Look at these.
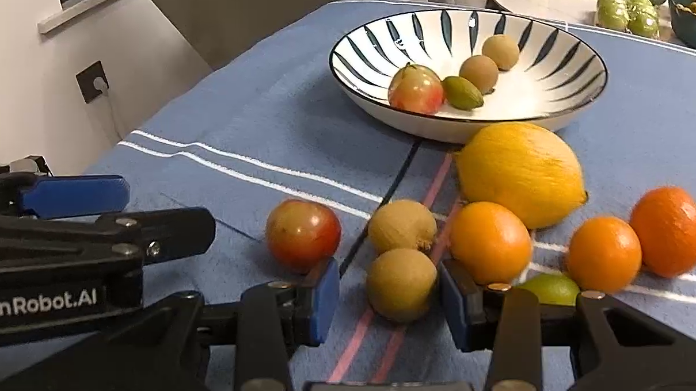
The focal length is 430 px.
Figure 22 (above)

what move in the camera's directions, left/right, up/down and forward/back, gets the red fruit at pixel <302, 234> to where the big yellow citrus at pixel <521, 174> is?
right 8.9 centimetres; up 2.4 centimetres; forward 0.4 centimetres

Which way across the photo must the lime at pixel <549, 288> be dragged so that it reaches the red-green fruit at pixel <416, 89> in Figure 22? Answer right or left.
left

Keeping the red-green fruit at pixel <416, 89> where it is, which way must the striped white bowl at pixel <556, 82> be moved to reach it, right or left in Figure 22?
left

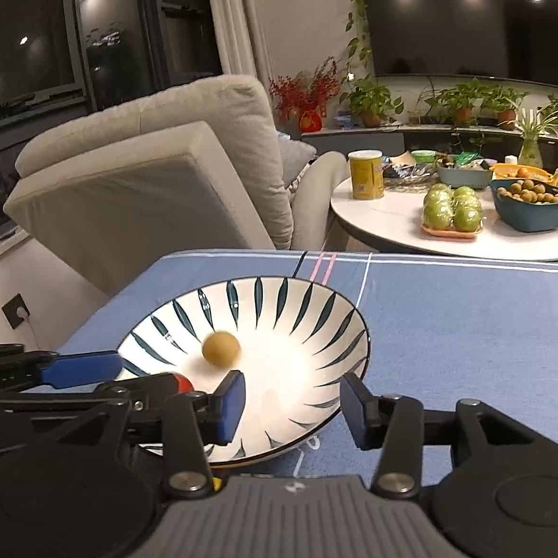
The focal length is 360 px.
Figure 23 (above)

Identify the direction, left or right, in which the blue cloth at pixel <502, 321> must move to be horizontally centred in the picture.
left

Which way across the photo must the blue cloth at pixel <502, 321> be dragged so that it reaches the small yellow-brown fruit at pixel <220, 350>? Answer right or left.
left

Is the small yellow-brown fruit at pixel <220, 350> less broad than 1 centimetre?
no

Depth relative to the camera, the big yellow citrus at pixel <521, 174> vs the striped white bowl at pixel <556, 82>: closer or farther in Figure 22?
closer

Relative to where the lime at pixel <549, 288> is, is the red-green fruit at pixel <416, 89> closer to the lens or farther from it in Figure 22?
farther

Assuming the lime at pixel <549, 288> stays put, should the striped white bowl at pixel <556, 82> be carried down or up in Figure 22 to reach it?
down

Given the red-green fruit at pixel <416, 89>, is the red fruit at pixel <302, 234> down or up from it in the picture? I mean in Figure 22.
down

